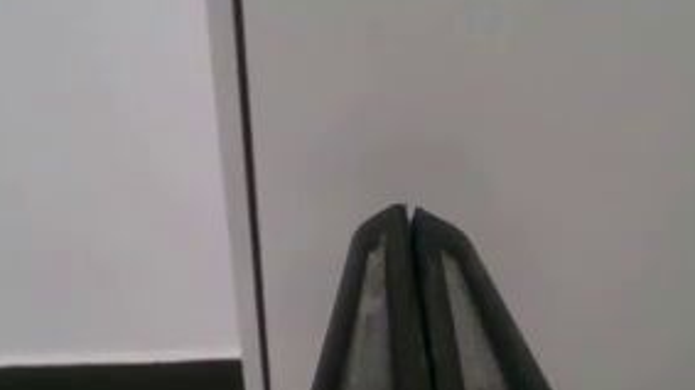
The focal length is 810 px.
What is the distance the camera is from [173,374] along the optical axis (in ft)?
2.553

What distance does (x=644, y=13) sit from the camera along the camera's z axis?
11.81 inches

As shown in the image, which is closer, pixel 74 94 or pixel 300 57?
pixel 300 57

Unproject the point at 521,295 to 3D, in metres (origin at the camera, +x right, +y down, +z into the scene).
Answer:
(0.081, 0.047, 0.375)

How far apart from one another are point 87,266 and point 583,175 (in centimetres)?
50.4

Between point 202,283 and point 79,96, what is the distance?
204mm

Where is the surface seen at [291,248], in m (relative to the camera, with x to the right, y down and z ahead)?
(-0.024, 0.024, 0.344)

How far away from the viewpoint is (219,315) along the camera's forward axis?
29.47 inches

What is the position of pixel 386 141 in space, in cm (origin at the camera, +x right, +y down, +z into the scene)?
(1.5, -2.0, 31.9)

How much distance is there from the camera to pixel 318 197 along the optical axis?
0.331m

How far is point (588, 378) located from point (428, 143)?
176mm

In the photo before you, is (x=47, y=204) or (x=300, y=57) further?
(x=47, y=204)

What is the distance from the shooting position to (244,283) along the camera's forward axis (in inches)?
13.67

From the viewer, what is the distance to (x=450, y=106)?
314 millimetres

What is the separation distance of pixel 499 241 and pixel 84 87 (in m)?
0.387

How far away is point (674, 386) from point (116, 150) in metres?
0.444

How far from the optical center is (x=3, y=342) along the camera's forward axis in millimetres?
757

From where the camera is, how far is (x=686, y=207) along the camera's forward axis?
0.355 meters

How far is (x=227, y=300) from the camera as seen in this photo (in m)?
0.742
